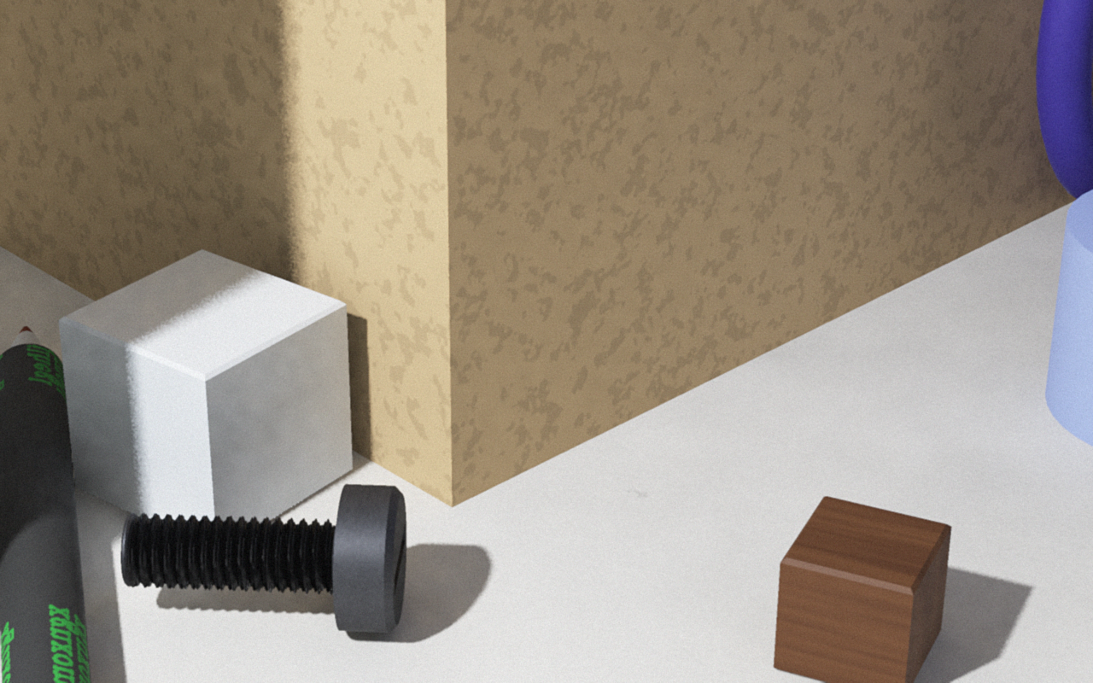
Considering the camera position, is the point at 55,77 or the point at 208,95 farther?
the point at 55,77

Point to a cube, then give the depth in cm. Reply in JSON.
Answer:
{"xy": [861, 594], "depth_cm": 34.8}

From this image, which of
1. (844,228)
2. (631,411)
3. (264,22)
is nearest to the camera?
(264,22)

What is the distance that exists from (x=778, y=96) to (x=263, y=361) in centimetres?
10.8

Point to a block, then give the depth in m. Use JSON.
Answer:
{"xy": [207, 392], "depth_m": 0.374}

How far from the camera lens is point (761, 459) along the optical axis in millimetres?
416

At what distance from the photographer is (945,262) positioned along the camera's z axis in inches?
19.10

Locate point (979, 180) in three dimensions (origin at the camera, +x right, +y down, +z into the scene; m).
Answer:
(0.089, -0.033, 0.483)

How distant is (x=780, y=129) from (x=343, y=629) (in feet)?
0.424

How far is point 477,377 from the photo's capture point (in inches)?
15.53

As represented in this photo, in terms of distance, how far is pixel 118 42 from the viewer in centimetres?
43.0

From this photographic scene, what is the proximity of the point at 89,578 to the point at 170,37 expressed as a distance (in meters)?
0.099

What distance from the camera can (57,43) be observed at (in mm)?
446

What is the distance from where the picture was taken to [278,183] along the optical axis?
40.8 centimetres

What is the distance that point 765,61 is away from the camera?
420 millimetres

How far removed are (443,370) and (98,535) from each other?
6.4 cm

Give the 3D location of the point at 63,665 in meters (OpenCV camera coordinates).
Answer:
(-0.069, 0.047, 0.340)

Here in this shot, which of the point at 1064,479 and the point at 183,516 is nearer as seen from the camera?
the point at 183,516

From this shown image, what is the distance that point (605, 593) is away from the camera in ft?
1.244
